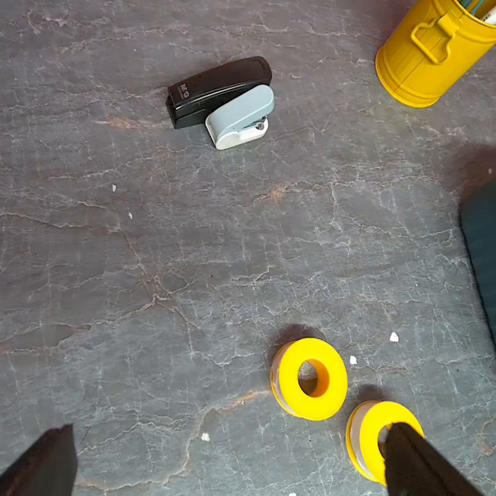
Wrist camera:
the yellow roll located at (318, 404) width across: 2.5 inches.
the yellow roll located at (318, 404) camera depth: 11.5 inches.
